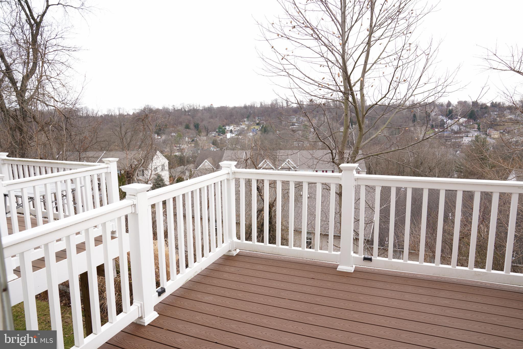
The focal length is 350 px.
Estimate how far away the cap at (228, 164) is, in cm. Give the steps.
Edge pixels: (219, 164), (237, 163)
Actual size ≈ 19.1 cm
Apparent size = √((237 - 219)² + (164 - 163)²) = 18 px
Depth = focal length · actual size / apparent size = 350 · 19.1 / 18 = 371.4 cm
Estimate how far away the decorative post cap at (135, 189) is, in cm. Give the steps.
Edge pixels: (122, 191), (151, 185)
Actual size ≈ 20.3 cm
Apparent size = √((151 - 122)² + (191 - 185)²) = 30 px
Depth = focal length · actual size / apparent size = 350 · 20.3 / 30 = 236.8 cm
